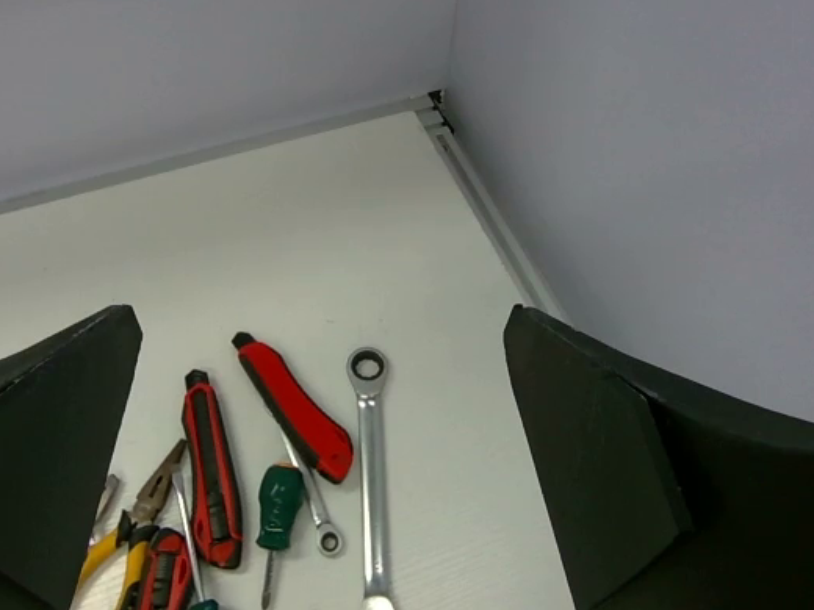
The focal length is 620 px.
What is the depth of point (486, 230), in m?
0.624
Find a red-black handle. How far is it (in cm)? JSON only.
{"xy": [320, 440], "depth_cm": 48.1}
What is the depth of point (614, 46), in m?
0.435
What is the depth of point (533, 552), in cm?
44.4
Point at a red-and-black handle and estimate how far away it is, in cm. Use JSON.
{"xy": [168, 581], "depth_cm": 43.3}
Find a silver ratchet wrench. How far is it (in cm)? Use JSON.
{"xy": [365, 365], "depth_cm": 54.2}
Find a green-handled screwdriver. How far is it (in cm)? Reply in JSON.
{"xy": [282, 490], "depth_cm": 45.6}
